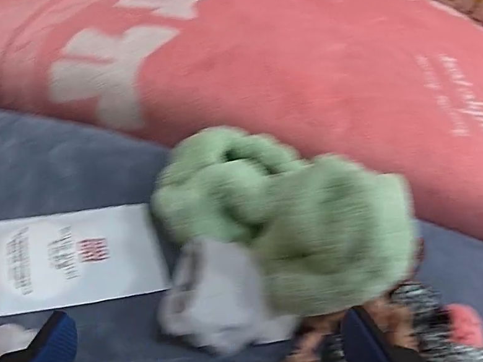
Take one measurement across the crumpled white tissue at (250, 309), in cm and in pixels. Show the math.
Actual span: about 7.4 cm
Edge pixels: (173, 277), (295, 328)
Span in the image = sqrt((295 - 173)^2 + (328 - 277)^2) = 132 px
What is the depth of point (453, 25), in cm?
58.0
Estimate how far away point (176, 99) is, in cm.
29.4
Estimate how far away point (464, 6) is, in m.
0.679
